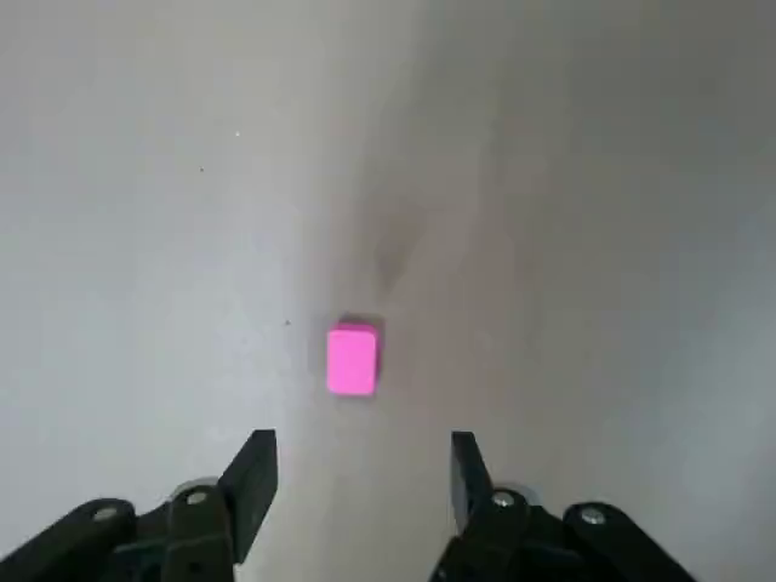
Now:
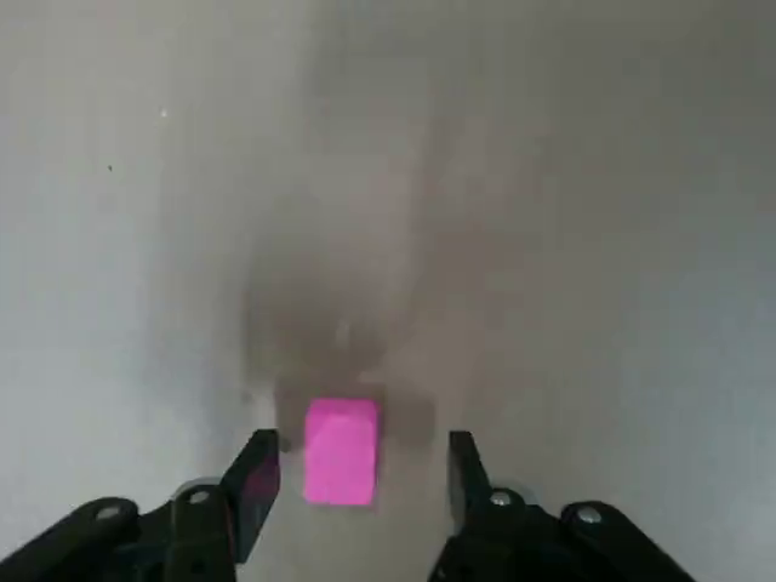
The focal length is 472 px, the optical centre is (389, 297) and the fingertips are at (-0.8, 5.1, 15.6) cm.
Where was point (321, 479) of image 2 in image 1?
[337, 377]
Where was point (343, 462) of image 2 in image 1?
[352, 366]
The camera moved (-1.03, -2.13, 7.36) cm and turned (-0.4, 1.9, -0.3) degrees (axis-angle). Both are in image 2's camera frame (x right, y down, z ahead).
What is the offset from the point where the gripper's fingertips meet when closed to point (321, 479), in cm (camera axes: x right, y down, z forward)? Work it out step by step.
In image 1: (337, 377)
Lens distortion: small
Corrected for the turn = (337, 377) rotated by (0.4, -1.9, 0.3) degrees = (321, 374)
Shift in y = 374 − 479 = -105 px
Pixels from centre = 374 − 297 = 77 px
Depth = (focal length × move down − pixels from centre × move ahead) ÷ shift = (472 × (-2.13) − 77 × 7.36) ÷ (-105) = (-1005.36 − 566.72) ÷ (-105) = -1572.08 ÷ (-105) = 15.0 cm
Right of the camera = (x − centre x) × depth ÷ focal length = (321 − 389) × 15.0 ÷ 472 = -2.2 cm
Down from the camera = (y − centre y) × depth ÷ focal length = (479 − 297) × 15.0 ÷ 472 = 5.8 cm
Offset = (right, down, depth) − fingertips = (-2.2, 5.8, 15.0) − (-0.8, 5.1, 15.6) = (-1.4, 0.7, -0.6) cm
Between the fingers? yes
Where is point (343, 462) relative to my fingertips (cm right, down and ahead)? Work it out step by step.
In image 1: (352, 366)
Lens distortion: small
Corrected for the turn = (352, 366) rotated by (0.4, -1.9, 0.3) degrees = (336, 363)
Shift in y = 363 − 462 = -99 px
Pixels from centre = 363 − 297 = 66 px
Depth = (focal length × move down − pixels from centre × move ahead) ÷ shift = (472 × (-2.13) − 66 × 7.36) ÷ (-99) = (-1005.36 − 485.76) ÷ (-99) = -1491.12 ÷ (-99) = 15.1 cm
Right of the camera = (x − centre x) × depth ÷ focal length = (343 − 389) × 15.1 ÷ 472 = -1.5 cm
Down from the camera = (y − centre y) × depth ÷ focal length = (462 − 297) × 15.1 ÷ 472 = 5.3 cm
Offset = (right, down, depth) − fingertips = (-1.5, 5.3, 15.1) − (-0.8, 5.1, 15.6) = (-0.7, 0.2, -0.5) cm
Between the fingers? yes
